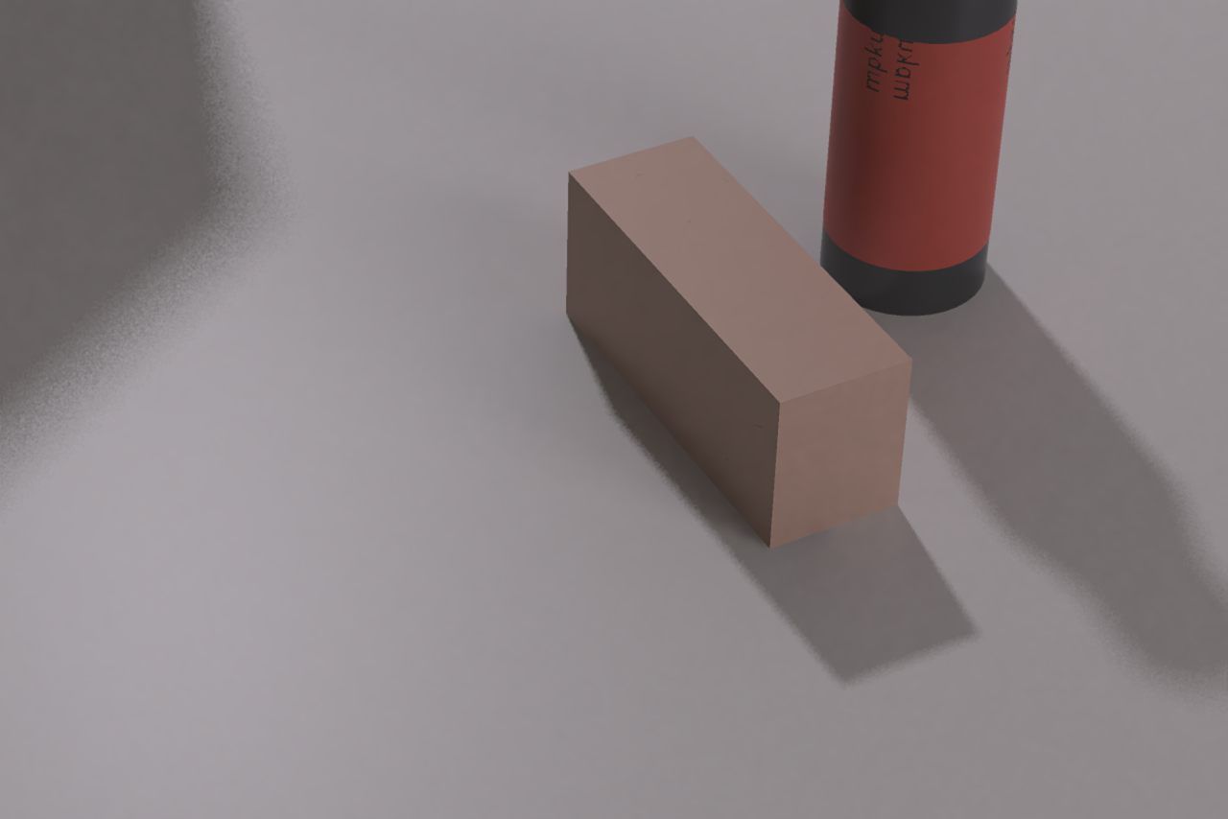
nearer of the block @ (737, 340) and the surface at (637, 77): The block @ (737, 340)
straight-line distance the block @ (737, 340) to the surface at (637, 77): 19.2 cm
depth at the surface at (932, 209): 84.5 cm
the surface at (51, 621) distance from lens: 76.5 cm
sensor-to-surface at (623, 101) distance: 94.4 cm
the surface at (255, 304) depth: 86.4 cm
